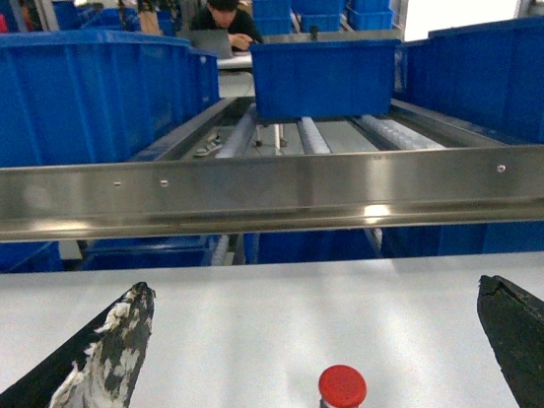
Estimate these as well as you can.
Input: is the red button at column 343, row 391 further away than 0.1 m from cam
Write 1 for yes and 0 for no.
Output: 1
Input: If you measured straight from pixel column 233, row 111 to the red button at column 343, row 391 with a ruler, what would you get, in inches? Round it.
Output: ~35 in
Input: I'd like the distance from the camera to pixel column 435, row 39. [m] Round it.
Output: ~0.84 m
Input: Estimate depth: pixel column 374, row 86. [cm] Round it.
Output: ~91 cm
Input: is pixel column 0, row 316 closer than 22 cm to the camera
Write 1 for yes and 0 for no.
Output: 0
